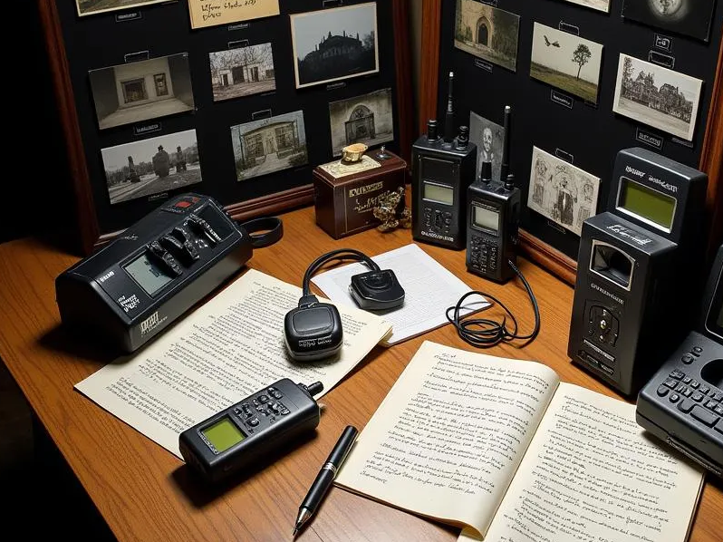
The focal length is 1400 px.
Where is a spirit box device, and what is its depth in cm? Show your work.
Pixel: (639, 270)
Edge pixels: (611, 385), (664, 157)
Apparent span = √((664 - 611)² + (385 - 157)²) = 234 px
Real span ≈ 21.5 cm
Depth = focal length × real span / apparent span = 1400 × 21.5 / 234 = 128.6 cm
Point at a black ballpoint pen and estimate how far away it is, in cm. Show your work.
Pixel: (325, 478)
Edge pixels: (293, 537), (353, 427)
Apparent span = √((353 - 293)² + (537 - 427)²) = 125 px
Real span ≈ 10.9 cm
Depth = focal length × real span / apparent span = 1400 × 10.9 / 125 = 122.1 cm
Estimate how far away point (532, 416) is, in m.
1.26
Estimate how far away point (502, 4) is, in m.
1.46
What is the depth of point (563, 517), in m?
1.18
